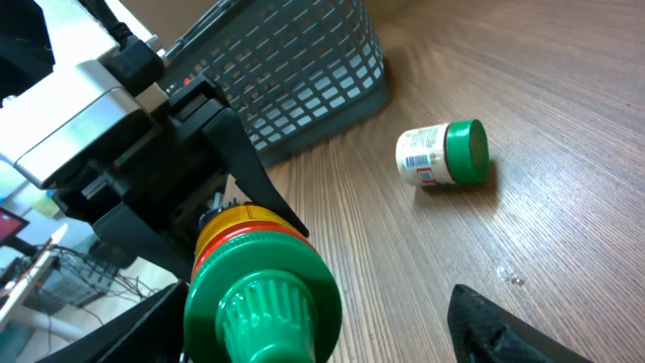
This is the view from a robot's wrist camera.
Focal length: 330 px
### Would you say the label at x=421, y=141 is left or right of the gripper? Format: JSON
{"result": "right"}

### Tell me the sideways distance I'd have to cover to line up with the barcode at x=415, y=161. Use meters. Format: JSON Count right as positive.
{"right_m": 0.10}

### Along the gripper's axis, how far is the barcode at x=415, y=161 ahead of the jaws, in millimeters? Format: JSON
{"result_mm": 260}

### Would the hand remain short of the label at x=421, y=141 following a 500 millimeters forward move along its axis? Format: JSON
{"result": false}

